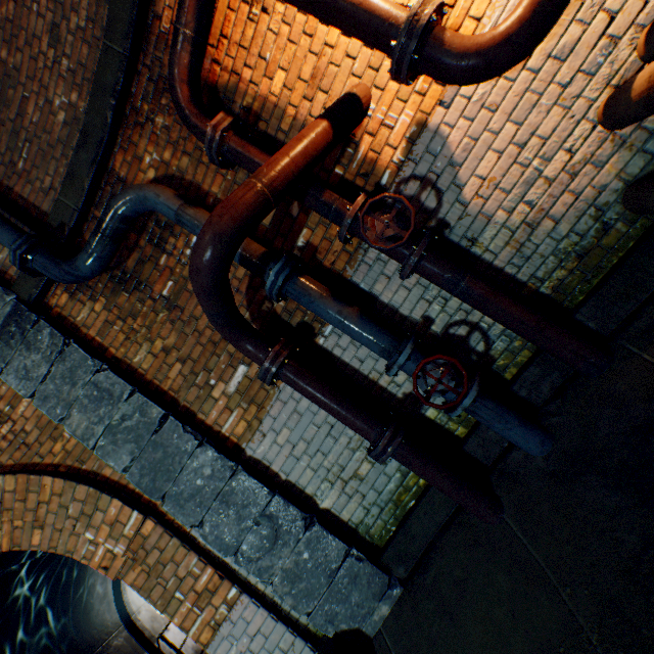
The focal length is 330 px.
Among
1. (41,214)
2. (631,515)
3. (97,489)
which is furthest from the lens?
(41,214)

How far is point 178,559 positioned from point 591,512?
3.08 m

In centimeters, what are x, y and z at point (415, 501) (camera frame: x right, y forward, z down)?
(74, 272, 145)

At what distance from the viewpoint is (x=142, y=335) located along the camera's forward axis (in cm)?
313

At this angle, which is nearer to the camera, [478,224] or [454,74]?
[454,74]

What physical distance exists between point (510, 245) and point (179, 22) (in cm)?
271

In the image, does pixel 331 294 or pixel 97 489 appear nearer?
pixel 331 294

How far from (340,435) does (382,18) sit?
2.83 meters

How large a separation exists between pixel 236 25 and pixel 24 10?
2.25 meters

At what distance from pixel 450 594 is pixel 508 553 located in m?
0.54

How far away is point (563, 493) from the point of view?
1.99 m

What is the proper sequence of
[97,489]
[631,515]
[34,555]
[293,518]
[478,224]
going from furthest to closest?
[34,555], [97,489], [293,518], [478,224], [631,515]

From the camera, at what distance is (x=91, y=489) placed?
289 cm

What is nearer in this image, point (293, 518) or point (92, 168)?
point (293, 518)

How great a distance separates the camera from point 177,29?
7.29ft

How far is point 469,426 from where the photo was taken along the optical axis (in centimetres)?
261

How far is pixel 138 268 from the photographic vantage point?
3.10 m

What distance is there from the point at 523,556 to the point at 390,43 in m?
3.13

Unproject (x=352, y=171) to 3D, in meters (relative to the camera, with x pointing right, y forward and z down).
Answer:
(0.19, 2.48, -1.18)

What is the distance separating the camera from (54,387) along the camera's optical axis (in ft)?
9.80

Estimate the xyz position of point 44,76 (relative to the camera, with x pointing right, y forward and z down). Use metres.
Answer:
(-2.65, 3.07, -2.36)

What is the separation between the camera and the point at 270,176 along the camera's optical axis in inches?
73.0

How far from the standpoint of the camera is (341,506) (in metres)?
2.83
